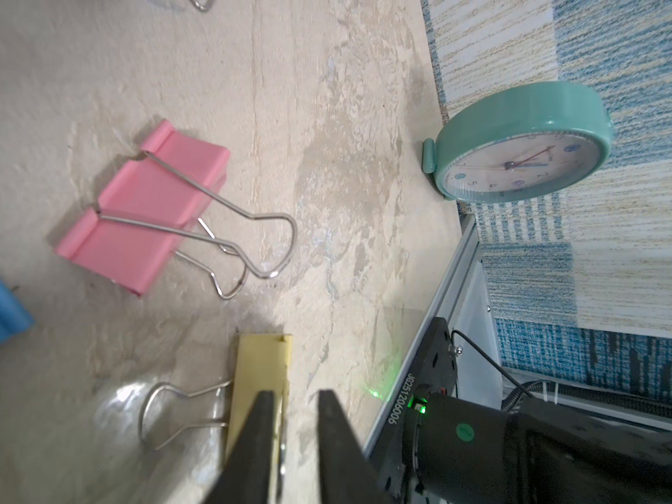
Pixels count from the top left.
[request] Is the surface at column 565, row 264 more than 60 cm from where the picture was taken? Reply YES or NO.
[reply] NO.
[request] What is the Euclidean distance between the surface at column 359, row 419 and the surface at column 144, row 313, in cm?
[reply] About 14.6 cm, straight-line.
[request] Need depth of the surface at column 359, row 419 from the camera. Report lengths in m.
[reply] Depth: 0.181 m.
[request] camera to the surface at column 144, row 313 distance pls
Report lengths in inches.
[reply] It's roughly 3.3 in from the lens.
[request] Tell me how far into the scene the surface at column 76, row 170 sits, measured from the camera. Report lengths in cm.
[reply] I'd say 6.9 cm.
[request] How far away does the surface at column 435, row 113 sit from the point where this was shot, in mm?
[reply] The depth is 318 mm.
